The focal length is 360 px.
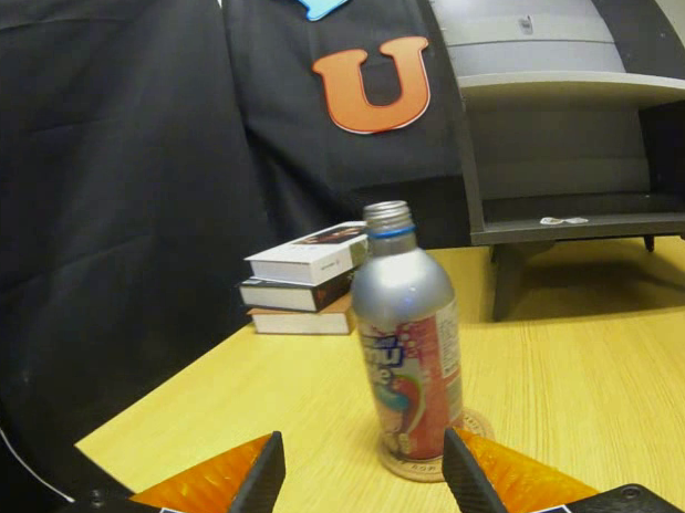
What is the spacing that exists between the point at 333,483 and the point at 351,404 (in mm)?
114

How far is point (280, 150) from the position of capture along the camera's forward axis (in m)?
0.930

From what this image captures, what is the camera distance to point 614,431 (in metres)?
0.193

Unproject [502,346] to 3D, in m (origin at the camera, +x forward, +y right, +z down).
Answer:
(0.378, 0.191, 0.120)

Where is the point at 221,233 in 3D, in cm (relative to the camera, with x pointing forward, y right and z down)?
(91.6, -32.6, -7.3)

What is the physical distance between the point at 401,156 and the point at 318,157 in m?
0.226

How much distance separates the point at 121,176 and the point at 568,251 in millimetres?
1037

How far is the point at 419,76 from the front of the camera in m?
0.729

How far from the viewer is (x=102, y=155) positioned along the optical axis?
2.201ft

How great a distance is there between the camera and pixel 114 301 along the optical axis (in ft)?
2.332

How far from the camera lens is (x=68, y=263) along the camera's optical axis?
2.058ft

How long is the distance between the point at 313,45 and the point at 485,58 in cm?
51.8

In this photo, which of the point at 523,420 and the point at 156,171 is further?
the point at 156,171

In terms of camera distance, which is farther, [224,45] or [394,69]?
[224,45]

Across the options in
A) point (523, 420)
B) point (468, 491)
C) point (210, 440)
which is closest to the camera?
point (468, 491)

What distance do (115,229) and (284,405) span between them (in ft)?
2.141

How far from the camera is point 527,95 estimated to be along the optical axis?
37.0cm

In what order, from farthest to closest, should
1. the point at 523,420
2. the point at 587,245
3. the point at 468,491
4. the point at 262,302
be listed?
1. the point at 587,245
2. the point at 262,302
3. the point at 523,420
4. the point at 468,491

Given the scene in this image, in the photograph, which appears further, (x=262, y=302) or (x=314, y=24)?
(x=314, y=24)

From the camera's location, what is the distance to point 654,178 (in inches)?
17.14

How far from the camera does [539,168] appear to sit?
1.747 feet

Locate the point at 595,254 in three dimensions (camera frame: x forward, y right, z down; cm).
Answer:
(59.1, 51.6, -1.5)

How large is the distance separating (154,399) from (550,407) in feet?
1.562
